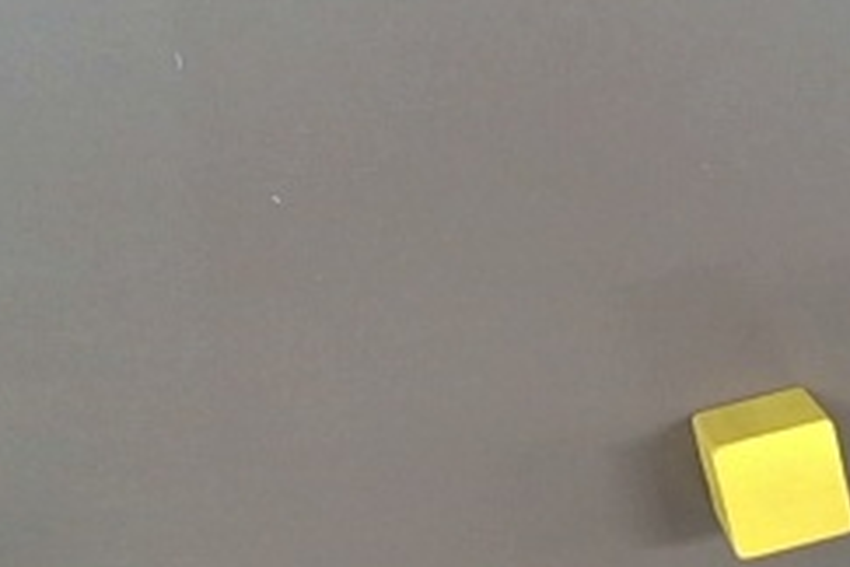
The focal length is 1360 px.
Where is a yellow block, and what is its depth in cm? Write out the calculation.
Pixel: (767, 453)
Opposite edges: (756, 400), (792, 546)
Size in pixels = sqrt((792 - 756)**2 + (546 - 400)**2) = 150 px
Physical size ~ 6.0 cm
Distance = focal length * physical size / size in pixels = 1360 * 6.0 / 150 = 54.4 cm
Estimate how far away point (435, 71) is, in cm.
54.2
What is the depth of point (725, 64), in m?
0.540
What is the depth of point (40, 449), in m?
0.577
